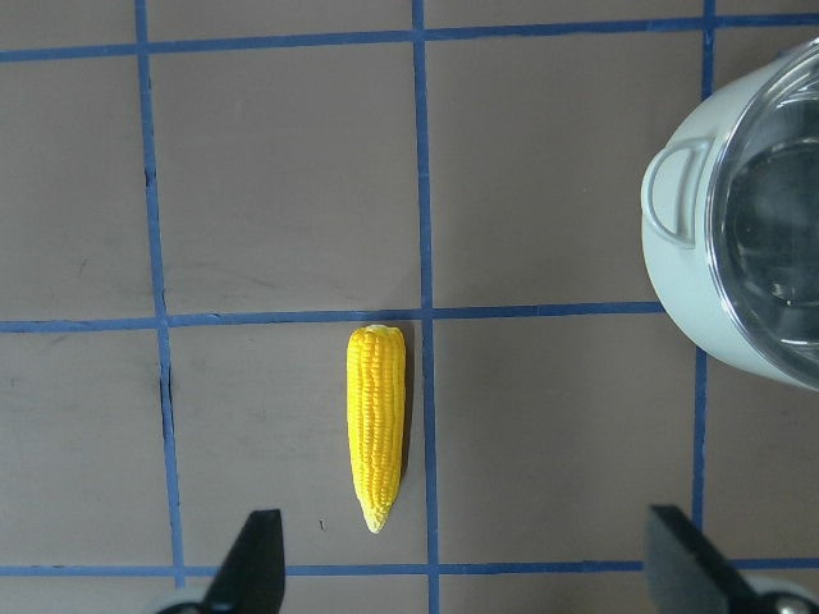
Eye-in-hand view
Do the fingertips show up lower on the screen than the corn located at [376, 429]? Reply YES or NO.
YES.
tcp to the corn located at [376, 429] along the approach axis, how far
12.9 inches.
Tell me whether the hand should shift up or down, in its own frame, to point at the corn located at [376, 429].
Down.
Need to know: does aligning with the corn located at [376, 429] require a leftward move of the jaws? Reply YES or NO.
YES.
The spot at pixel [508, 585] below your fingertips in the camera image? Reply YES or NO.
YES.
